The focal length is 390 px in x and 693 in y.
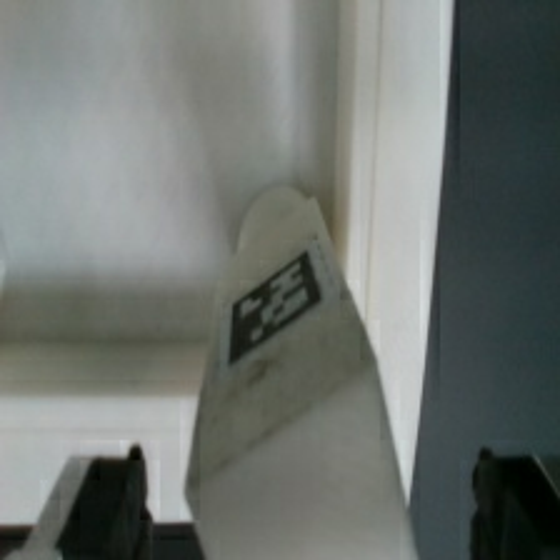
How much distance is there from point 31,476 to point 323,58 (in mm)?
124

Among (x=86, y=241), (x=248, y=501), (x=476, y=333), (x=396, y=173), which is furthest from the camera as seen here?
(x=476, y=333)

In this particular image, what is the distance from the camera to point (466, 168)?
0.491 ft

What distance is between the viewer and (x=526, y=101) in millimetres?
147

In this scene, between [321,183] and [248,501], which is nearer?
[248,501]

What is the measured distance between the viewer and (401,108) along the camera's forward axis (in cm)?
11.5

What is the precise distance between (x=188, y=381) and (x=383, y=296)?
67 mm

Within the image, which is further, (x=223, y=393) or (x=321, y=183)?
(x=321, y=183)

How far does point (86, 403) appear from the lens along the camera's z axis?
0.13m

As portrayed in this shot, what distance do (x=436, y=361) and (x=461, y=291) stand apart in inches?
0.74

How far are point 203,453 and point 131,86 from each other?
3.74 inches

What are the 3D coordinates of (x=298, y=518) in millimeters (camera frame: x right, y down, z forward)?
(2, 21, 61)

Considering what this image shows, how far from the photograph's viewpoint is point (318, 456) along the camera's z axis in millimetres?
59

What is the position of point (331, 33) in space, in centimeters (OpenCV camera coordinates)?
(1.6, -4.6, 13.5)

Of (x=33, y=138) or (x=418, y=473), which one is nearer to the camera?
(x=33, y=138)

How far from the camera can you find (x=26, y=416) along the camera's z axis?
0.13 m

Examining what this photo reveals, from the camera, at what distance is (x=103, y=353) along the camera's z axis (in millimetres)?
148

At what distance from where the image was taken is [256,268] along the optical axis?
0.11 meters

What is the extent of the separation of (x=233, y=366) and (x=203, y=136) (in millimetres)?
73

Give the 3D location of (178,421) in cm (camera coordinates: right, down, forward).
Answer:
(-3.4, 2.7, 12.8)

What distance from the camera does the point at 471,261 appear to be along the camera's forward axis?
0.513 ft

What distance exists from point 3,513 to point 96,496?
8.5 cm

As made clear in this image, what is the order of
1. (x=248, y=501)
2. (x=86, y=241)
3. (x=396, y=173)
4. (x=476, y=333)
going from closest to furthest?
1. (x=248, y=501)
2. (x=396, y=173)
3. (x=86, y=241)
4. (x=476, y=333)
